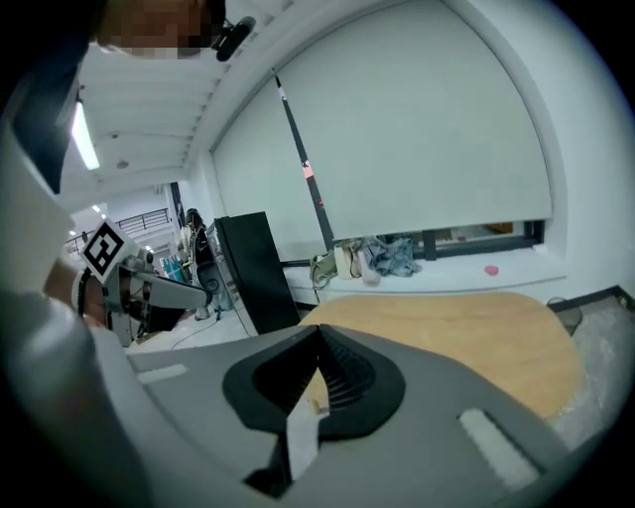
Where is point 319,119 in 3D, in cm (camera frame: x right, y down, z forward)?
(1.0, -107.9, 99.7)

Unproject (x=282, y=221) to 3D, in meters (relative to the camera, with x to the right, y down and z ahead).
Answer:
(-0.392, -0.313, 1.567)

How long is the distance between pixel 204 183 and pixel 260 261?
2.132m

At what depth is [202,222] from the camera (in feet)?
6.054

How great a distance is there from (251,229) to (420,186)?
1.172 m

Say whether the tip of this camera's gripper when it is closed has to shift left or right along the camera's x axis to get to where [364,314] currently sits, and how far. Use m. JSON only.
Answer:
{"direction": "right", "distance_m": 0.193}

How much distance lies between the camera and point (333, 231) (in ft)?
4.426

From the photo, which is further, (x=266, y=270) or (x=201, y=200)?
(x=201, y=200)

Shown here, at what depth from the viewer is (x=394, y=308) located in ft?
1.779

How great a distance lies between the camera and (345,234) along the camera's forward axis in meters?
1.283

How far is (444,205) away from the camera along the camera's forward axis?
75.4cm

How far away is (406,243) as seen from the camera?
0.983m

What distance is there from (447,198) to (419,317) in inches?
30.04

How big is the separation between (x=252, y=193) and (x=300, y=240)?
2.951 feet

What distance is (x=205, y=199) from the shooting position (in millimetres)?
2157

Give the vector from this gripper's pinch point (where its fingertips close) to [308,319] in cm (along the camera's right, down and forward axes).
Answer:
(-4.0, 25.5, 52.3)

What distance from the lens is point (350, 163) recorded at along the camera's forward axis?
3.346 feet

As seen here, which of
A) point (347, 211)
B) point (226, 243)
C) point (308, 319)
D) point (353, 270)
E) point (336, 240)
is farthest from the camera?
point (336, 240)

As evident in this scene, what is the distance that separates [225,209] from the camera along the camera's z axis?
226.4cm

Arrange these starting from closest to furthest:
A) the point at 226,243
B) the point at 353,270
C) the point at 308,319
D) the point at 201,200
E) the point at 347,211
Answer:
1. the point at 308,319
2. the point at 226,243
3. the point at 353,270
4. the point at 347,211
5. the point at 201,200

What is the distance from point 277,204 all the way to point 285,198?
14.0 cm

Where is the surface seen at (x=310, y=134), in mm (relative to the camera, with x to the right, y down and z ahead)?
(-75, -1006, 1101)

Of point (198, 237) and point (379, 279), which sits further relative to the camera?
point (198, 237)

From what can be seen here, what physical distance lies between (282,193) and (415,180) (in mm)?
1179

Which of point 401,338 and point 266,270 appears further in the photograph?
point 266,270

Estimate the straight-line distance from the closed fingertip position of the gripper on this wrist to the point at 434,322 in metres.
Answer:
0.516

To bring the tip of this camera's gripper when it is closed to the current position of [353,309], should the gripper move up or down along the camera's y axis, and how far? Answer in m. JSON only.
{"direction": "down", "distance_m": 0.202}
